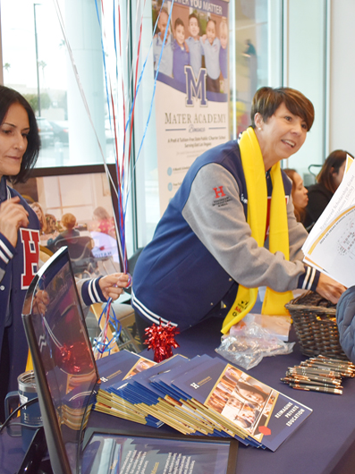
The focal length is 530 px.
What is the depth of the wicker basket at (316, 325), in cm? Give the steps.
Endpoints: (310, 291), (323, 355)
True size ≈ 18.8 cm
Apparent size = √((323 - 310)² + (355 - 291)²) = 65 px
Depth = focal length × true size / apparent size = 530 × 18.8 / 65 = 153.3 cm
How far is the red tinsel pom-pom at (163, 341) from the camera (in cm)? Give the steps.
Endpoints: (160, 321), (160, 362)
True size ≈ 11.4 cm
Apparent size = 362 - 321 = 41 px
Depth = focal length × true size / apparent size = 530 × 11.4 / 41 = 147.4 cm
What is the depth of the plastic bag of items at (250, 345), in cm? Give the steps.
Endpoints: (216, 352), (290, 323)
True size ≈ 23.9 cm
Apparent size = √((290 - 216)² + (352 - 323)²) = 79 px
Depth = focal length × true size / apparent size = 530 × 23.9 / 79 = 160.3 cm
